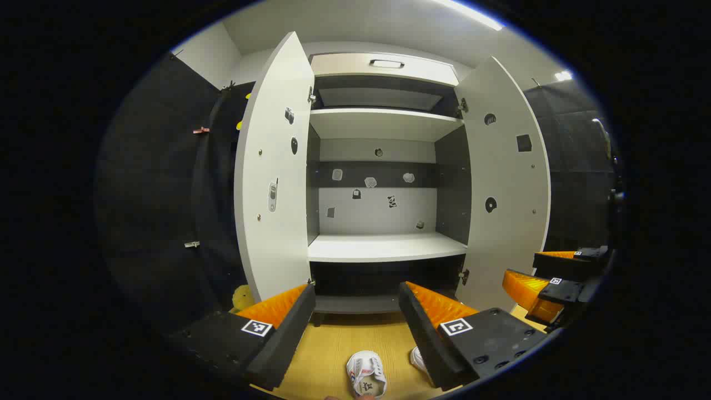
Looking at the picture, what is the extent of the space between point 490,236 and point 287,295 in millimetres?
428

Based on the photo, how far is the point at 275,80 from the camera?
0.657 feet

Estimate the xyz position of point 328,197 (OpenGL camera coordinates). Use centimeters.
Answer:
(-10.2, 2.0, -68.9)

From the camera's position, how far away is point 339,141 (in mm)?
689

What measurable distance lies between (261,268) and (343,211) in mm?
498

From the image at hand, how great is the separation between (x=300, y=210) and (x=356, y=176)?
0.36 m

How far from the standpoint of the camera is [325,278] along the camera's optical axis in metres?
0.60

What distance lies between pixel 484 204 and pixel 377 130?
0.45m

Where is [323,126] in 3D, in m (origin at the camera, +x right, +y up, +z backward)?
(-0.106, 0.292, -0.553)

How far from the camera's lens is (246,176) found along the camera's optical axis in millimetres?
182

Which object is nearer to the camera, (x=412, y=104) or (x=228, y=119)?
(x=412, y=104)

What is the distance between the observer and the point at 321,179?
688 millimetres

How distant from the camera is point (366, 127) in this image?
57.0 cm

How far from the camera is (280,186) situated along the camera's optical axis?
28.1 centimetres

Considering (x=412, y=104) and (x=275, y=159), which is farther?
(x=412, y=104)

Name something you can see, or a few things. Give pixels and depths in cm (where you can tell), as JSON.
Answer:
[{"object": "shoe cabinet", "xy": [382, 247], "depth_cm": 49.8}, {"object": "shoes", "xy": [366, 375]}]

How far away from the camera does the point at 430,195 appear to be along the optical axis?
27.14 inches

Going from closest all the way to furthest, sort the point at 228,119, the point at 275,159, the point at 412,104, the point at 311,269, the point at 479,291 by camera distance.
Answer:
the point at 275,159, the point at 479,291, the point at 311,269, the point at 412,104, the point at 228,119
